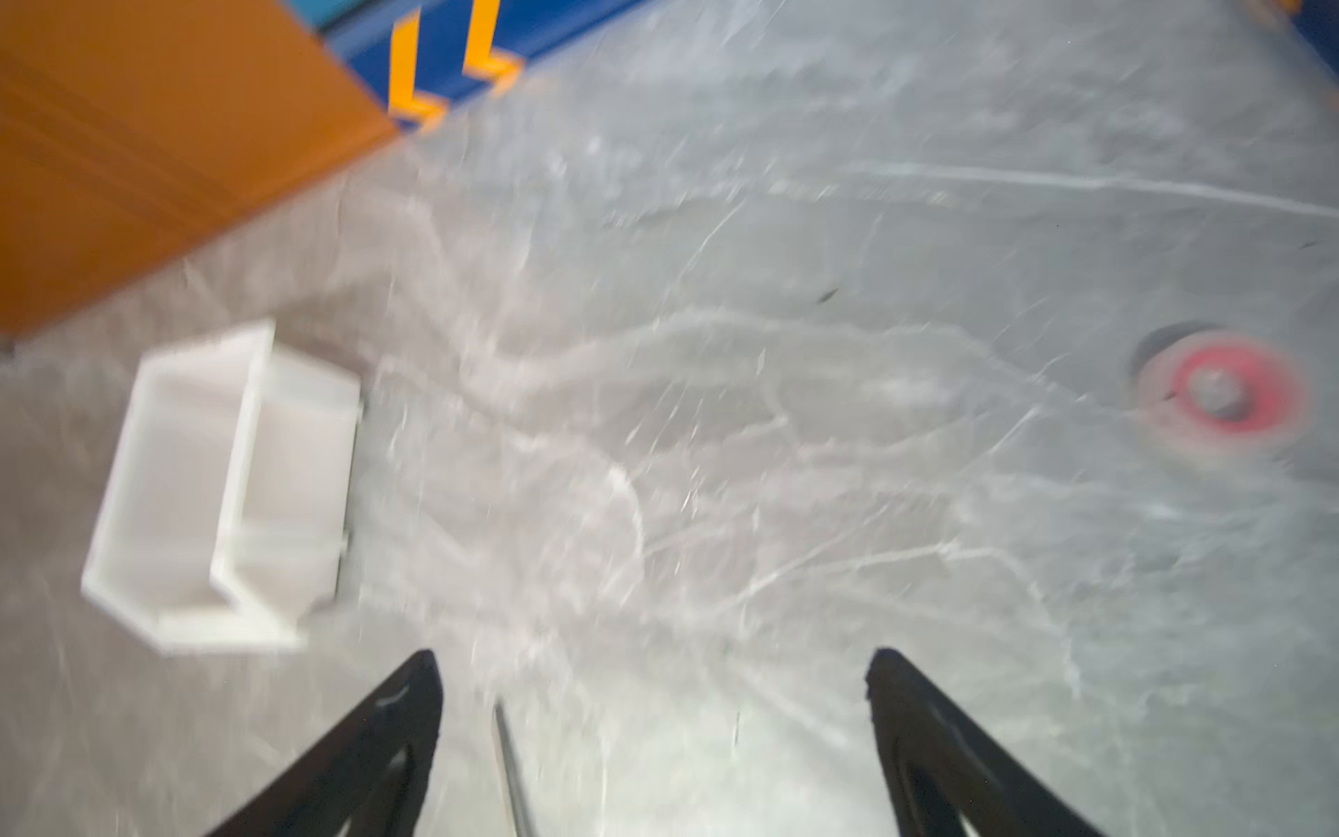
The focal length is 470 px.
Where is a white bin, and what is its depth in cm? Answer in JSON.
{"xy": [178, 524], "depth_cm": 32.0}
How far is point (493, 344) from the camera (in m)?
0.335
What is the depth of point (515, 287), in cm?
34.2
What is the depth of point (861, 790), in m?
0.209
